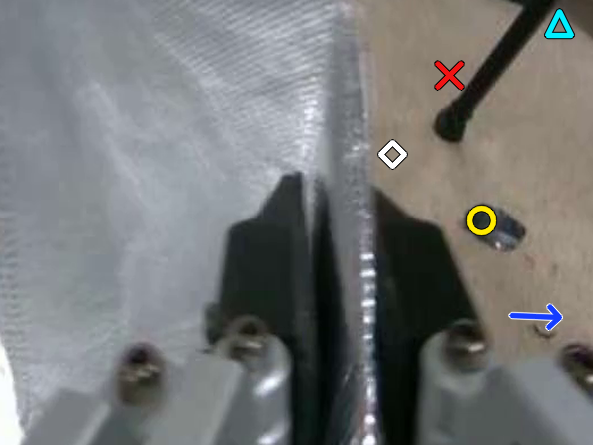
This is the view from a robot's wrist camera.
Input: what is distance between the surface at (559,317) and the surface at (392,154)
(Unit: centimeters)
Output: 19.2 centimetres
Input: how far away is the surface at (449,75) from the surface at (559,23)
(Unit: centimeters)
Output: 25.1 centimetres
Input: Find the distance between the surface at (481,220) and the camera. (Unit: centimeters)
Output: 52.0 centimetres
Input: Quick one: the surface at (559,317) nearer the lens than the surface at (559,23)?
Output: yes
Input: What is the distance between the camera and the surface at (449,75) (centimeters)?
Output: 67.8 centimetres
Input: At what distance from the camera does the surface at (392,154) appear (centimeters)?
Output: 56.8 centimetres
